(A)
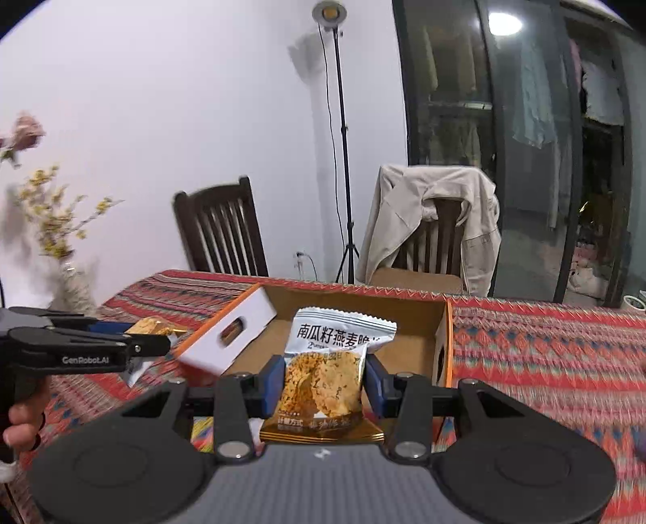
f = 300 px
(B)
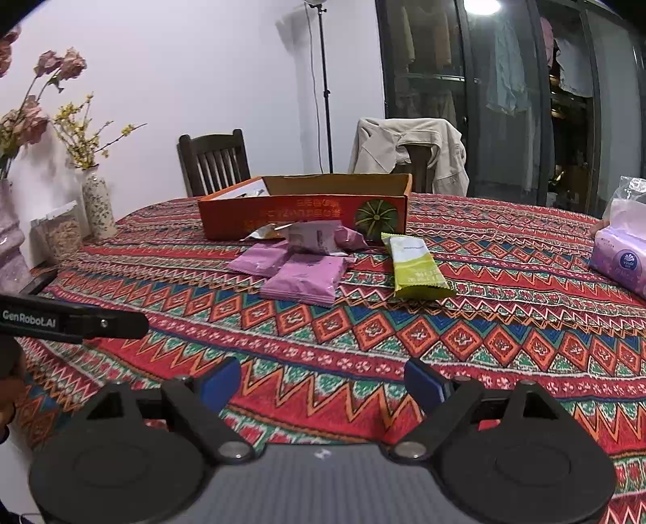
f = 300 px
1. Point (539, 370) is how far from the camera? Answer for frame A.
33.8 cm
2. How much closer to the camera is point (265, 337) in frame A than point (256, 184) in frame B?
10.8 cm
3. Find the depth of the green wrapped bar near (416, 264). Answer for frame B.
28.9 cm
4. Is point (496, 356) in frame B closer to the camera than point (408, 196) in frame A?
yes
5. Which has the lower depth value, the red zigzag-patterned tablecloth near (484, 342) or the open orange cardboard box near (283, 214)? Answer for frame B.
the red zigzag-patterned tablecloth
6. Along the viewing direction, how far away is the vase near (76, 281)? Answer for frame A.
46.7 cm
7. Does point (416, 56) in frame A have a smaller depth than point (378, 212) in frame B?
no
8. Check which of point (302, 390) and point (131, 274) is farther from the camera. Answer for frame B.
point (131, 274)
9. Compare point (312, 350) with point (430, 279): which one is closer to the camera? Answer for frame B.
point (312, 350)
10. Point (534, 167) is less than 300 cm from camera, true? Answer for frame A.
yes
